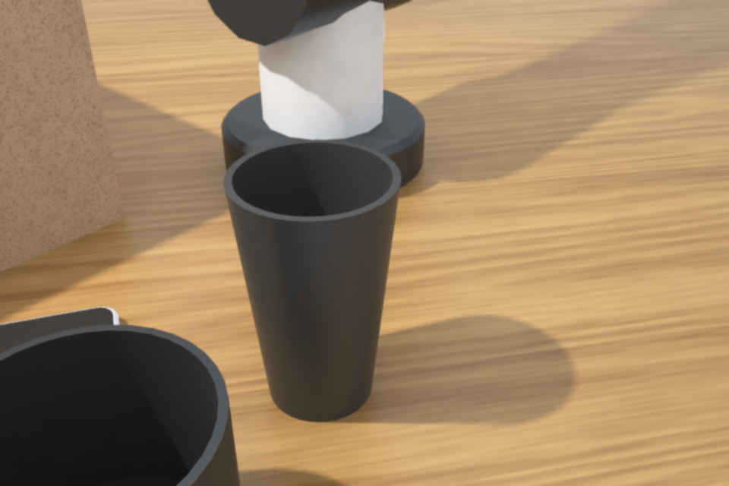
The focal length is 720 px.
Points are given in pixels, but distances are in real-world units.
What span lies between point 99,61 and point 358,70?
0.362 metres

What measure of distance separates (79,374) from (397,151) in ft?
0.860

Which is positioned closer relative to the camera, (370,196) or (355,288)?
(355,288)

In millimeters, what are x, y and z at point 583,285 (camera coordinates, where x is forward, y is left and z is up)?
(387, -117, -23)

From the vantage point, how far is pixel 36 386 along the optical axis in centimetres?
23.7

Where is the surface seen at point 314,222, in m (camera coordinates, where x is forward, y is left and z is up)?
(0.240, 0.016, 0.007)

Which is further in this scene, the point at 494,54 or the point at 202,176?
the point at 494,54

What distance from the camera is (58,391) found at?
243 mm

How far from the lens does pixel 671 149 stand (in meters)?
0.531

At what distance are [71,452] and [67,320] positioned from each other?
104mm

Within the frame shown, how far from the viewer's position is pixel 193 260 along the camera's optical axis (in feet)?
1.333

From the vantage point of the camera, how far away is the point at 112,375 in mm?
247

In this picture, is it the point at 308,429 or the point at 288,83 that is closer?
the point at 308,429

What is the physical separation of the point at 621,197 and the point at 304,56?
0.222 m

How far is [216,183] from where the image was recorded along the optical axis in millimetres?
484

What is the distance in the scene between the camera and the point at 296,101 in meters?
0.449

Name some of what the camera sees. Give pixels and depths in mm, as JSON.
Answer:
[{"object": "cup", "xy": [315, 266], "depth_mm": 252}]

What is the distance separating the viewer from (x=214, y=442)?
196 millimetres
